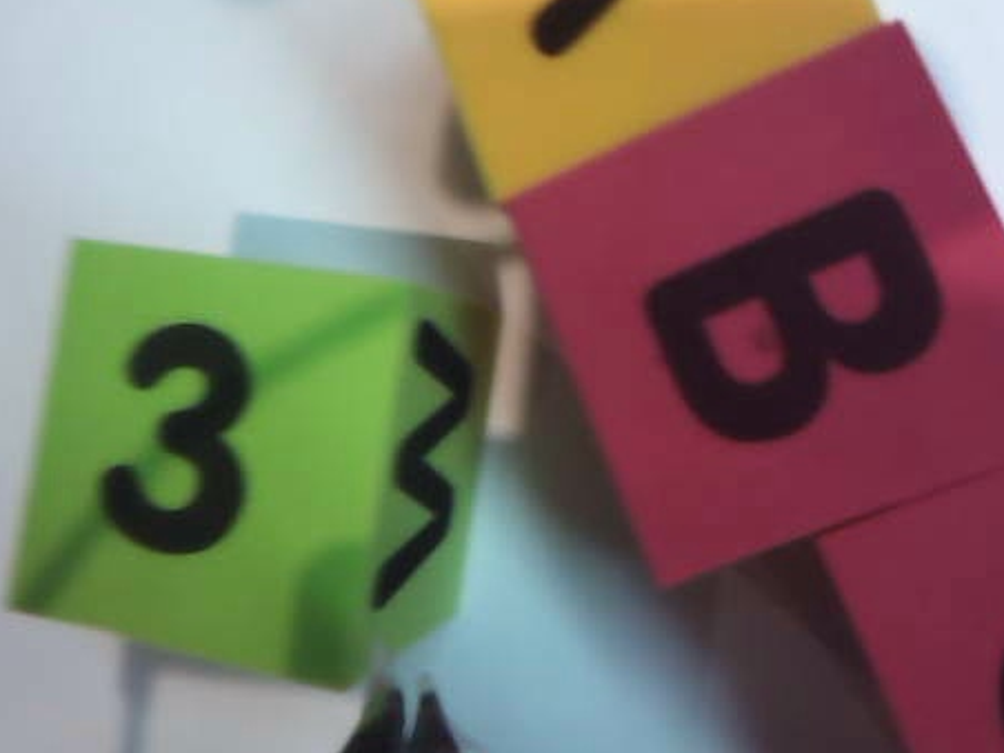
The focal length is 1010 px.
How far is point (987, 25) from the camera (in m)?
0.162
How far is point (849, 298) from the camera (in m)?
0.115
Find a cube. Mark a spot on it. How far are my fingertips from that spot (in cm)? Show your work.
Where the fingertips would meet: at (407, 718), depth ~ 9.6 cm
Cube: at (254, 483), depth ~ 13.0 cm
Ahead = object depth - fingertip depth = 13.0 - 9.6 = 3.4 cm
Right of the fingertips ~ -2.3 cm
Down from the fingertips ~ -1.7 cm
Total distance = sqrt(ahead**2 + right**2 + down**2) = sqrt(3.4**2 + (-2.3)**2 + (-1.7)**2) = 4.4 cm
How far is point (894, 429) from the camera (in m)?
0.114
